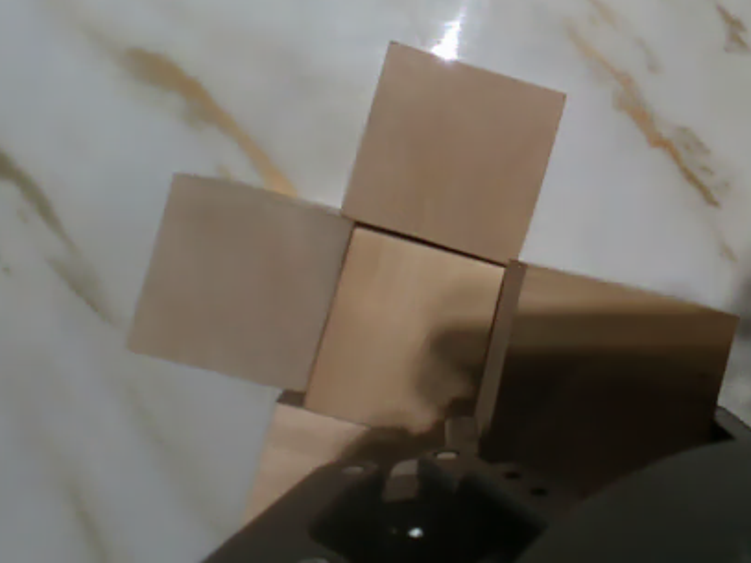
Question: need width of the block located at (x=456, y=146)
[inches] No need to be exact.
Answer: ~2 inches

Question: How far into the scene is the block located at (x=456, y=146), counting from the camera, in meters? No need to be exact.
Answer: ~0.26 meters

